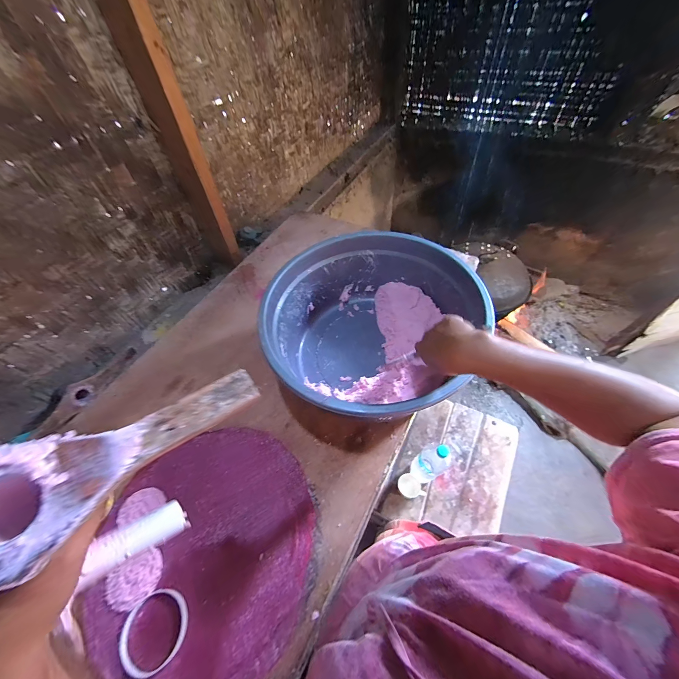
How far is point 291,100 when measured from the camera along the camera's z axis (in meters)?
1.01

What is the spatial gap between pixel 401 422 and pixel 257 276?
0.59 meters

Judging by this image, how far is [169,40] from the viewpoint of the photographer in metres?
0.65

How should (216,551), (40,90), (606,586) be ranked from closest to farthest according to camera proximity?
(606,586) < (216,551) < (40,90)

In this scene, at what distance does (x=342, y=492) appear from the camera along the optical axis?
1.672 ft

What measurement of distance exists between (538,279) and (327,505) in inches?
67.43

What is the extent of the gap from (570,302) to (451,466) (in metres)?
1.55

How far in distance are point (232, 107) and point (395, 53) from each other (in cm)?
119.8

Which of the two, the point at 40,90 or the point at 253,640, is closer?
the point at 253,640

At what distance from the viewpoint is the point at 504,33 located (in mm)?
1280

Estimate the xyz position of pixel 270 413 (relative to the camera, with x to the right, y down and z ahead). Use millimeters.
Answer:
(-145, 156, 600)

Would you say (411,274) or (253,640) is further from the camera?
(411,274)

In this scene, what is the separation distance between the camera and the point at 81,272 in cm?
70.0

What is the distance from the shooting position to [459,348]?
1.181ft

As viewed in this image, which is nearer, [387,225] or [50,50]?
[50,50]

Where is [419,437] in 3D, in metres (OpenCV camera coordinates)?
(0.324, 0.398, 1.157)

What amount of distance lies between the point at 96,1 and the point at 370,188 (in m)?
1.28

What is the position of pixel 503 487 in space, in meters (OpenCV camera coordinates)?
(0.602, 0.543, 1.043)

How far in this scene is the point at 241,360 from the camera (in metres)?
0.69

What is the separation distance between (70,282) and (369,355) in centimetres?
74.1

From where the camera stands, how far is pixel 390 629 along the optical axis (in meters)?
0.26

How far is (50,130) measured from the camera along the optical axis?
558mm

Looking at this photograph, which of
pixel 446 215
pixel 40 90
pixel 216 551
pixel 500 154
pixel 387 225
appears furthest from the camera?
pixel 387 225
